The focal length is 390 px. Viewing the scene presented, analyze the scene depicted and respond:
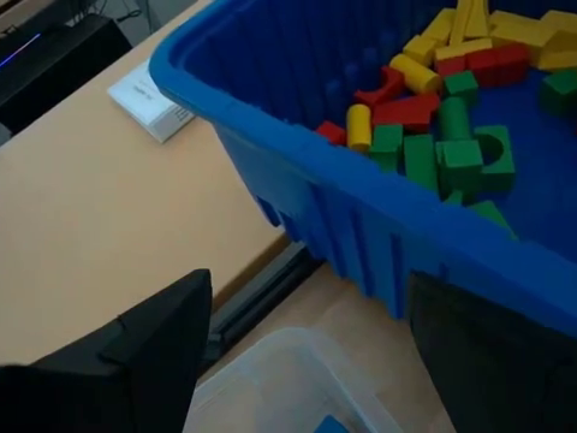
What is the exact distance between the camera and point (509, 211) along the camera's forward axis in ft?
1.232

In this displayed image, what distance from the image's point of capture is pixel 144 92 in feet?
2.329

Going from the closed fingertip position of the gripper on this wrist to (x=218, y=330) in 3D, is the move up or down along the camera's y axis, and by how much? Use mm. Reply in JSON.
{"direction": "down", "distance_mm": 101}

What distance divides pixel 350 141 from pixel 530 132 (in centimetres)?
18.7

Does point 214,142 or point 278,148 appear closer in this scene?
point 278,148

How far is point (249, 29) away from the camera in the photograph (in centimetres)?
35.8

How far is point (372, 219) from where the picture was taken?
0.189m

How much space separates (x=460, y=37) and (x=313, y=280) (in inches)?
13.21

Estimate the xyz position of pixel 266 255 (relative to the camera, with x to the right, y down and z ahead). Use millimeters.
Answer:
(-26, 46, 457)

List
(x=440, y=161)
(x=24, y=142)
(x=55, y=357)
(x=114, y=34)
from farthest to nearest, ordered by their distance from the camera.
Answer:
(x=114, y=34) → (x=24, y=142) → (x=440, y=161) → (x=55, y=357)

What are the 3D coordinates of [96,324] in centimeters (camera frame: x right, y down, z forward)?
(-23.9, 13.4, 47.4)

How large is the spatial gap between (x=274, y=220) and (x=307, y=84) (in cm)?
15.4

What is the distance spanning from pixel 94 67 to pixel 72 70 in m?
0.085

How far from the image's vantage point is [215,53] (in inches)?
13.48

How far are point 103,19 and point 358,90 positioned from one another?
152.4 centimetres

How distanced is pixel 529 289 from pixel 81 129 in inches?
33.09

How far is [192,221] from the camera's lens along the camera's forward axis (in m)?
0.522

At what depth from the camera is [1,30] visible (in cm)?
165.9

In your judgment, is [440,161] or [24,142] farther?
[24,142]

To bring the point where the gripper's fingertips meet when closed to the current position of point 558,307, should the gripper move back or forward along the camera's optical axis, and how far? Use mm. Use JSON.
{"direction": "forward", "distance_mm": 29}

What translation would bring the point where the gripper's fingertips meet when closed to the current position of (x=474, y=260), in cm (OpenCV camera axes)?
(6.7, -0.2, 4.7)

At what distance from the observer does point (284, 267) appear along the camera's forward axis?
0.422m

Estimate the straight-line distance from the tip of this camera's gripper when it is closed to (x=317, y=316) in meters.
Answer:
0.287

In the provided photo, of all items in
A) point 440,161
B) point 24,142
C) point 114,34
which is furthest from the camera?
point 114,34

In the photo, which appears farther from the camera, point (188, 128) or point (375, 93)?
point (188, 128)

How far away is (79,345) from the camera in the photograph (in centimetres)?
6.3

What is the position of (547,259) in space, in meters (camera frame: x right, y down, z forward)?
(0.098, 0.016, 0.149)
